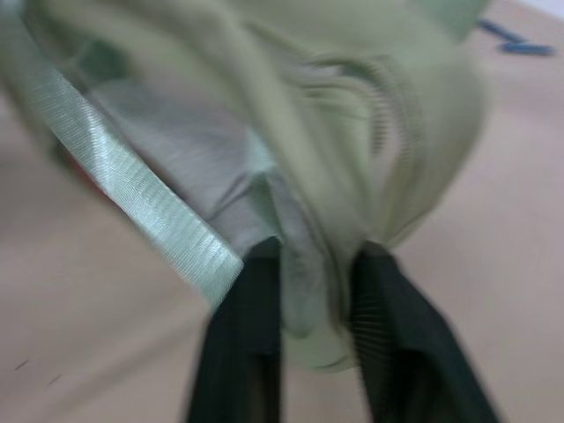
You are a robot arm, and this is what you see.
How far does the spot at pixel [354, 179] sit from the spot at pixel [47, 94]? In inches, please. They're about 4.4 inches apart.
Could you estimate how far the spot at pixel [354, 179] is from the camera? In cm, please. Estimated at 9.3 centimeters.
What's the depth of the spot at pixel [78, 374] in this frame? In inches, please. Approximately 6.7 inches.
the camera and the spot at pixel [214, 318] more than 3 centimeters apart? Yes.
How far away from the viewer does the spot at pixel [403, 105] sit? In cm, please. Roughly 10.6 centimeters from the viewpoint.
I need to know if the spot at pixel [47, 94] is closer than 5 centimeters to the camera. No.
